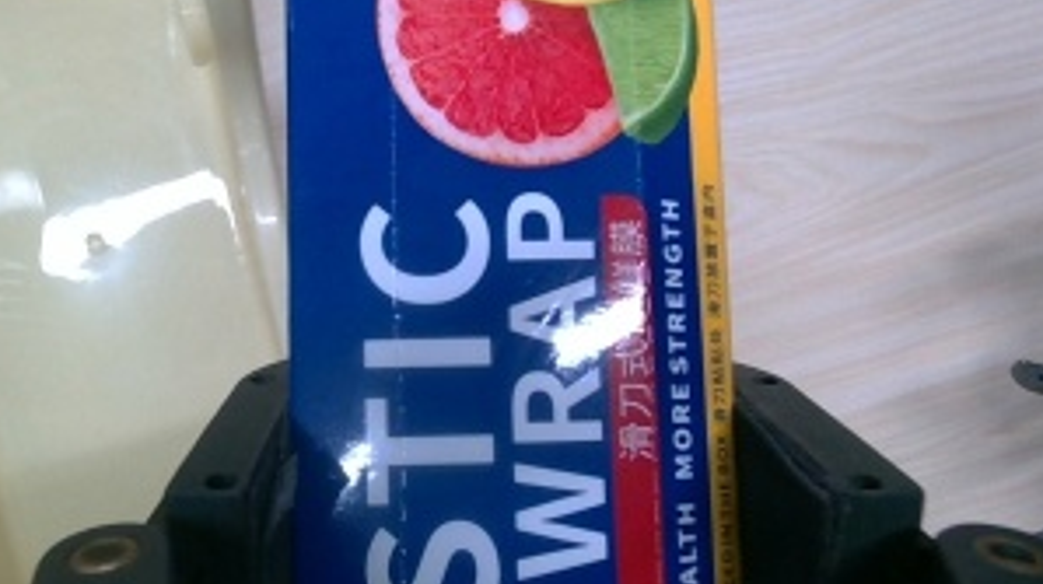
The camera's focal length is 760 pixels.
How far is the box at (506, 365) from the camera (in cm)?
8.6
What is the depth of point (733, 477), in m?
0.087
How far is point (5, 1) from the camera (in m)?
0.333
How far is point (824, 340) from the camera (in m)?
0.422
